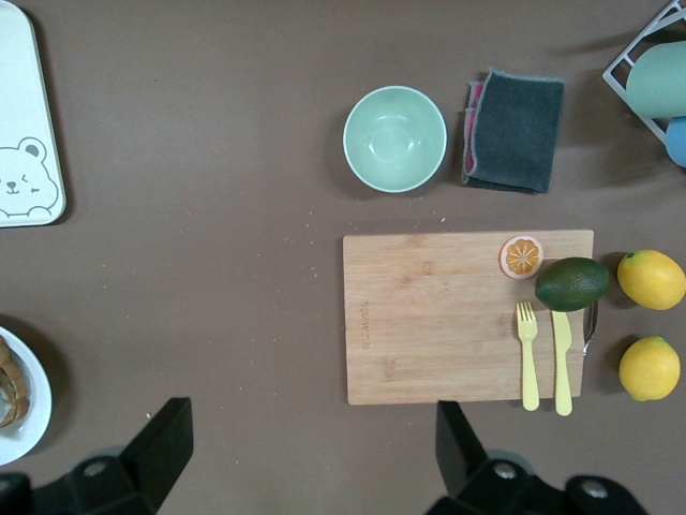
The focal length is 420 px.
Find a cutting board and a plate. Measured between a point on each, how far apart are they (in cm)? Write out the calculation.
Cutting board: pixel (432, 319), depth ~ 55.7 cm
Plate: pixel (19, 437), depth ~ 58.3 cm
Offset in the image plane ~ 60.3 cm
Depth offset = 58.3 - 55.7 = 2.6 cm
Straight-line distance = sqrt(offset in the image plane**2 + depth offset**2) = sqrt(60.3**2 + 2.6**2) = 60.4 cm
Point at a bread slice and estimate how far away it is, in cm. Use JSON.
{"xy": [13, 385], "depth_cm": 56.3}
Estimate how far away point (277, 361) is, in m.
0.58
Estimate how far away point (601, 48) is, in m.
0.51
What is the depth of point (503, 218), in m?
0.55
